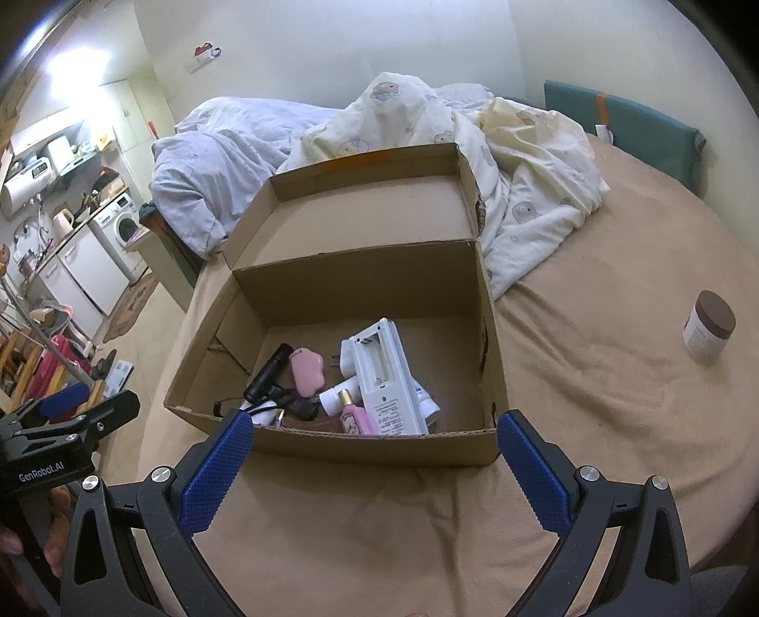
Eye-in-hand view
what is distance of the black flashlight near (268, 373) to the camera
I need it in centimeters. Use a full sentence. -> Measured from the camera, the black flashlight near (268, 373) is 30.7 centimeters away.
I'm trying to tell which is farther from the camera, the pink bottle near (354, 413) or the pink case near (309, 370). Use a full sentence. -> Ranking the pink bottle near (354, 413) and the pink case near (309, 370) by depth, the farther comes out as the pink case.
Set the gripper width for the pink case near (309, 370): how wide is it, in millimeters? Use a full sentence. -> The pink case near (309, 370) has a width of 35 millimeters.
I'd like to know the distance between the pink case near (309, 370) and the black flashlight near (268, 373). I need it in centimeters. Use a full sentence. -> The distance separating the pink case near (309, 370) and the black flashlight near (268, 373) is roughly 4.7 centimeters.
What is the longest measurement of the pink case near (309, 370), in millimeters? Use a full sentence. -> In the real world, the longest dimension of the pink case near (309, 370) is about 54 millimeters.
